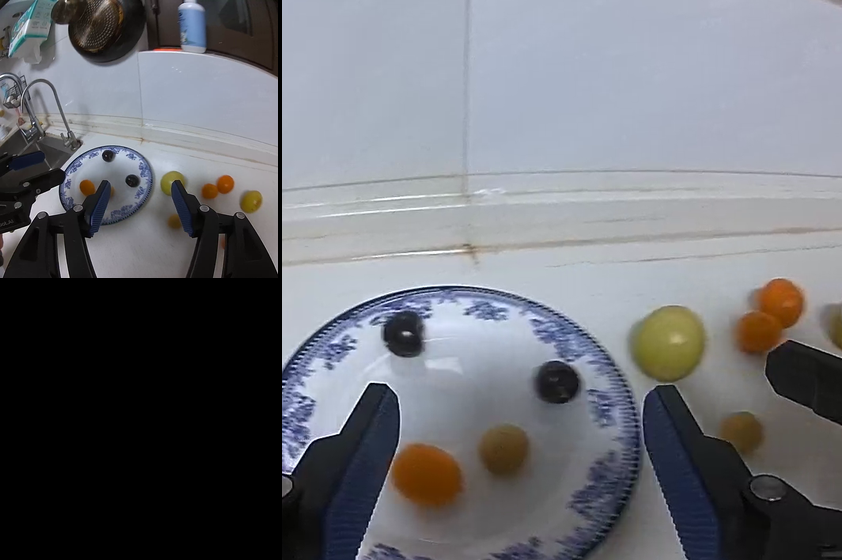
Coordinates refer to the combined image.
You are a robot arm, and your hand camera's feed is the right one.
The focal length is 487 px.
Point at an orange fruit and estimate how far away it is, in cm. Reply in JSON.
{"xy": [430, 474], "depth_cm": 22.1}
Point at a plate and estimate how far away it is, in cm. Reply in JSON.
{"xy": [610, 413], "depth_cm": 27.5}
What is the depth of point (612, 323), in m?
0.35
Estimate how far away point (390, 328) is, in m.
0.30
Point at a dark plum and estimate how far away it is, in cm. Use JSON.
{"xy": [405, 334], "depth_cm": 29.8}
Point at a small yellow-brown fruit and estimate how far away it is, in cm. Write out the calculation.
Position in the image: (503, 450)
Edge pixels: (478, 451), (530, 451)
Apparent size = 530 - 478 = 52 px
True size ≈ 2.7 cm
Distance = focal length × true size / apparent size = 487 × 2.7 / 52 = 25.3 cm
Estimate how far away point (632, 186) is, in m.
0.41
